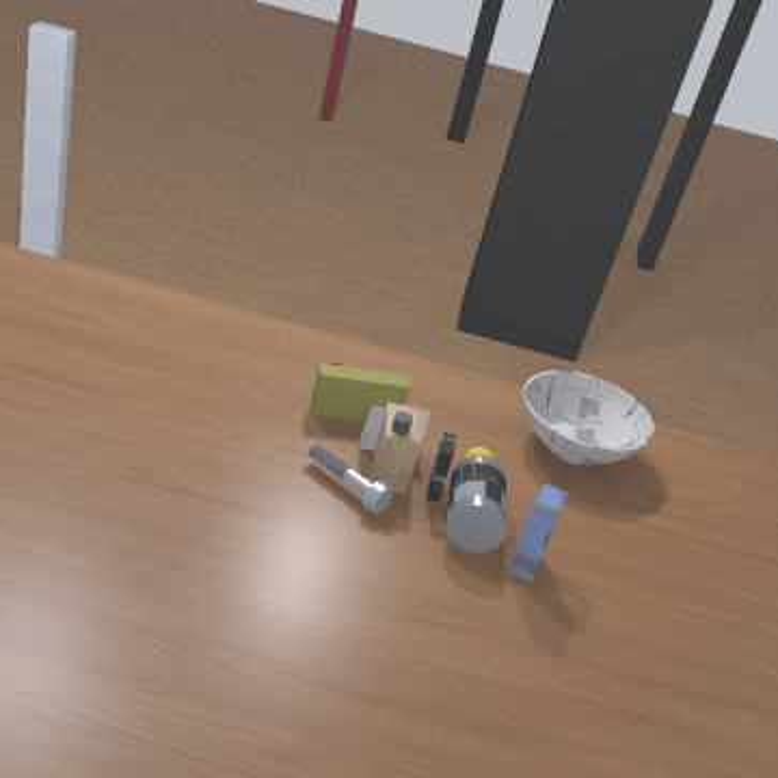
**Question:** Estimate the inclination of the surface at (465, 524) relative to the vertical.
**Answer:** 0 deg

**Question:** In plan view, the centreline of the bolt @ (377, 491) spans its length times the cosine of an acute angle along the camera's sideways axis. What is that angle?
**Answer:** 41 deg

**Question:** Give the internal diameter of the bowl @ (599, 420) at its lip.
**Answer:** 14 cm

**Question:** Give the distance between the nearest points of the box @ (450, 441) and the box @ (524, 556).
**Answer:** 9 cm

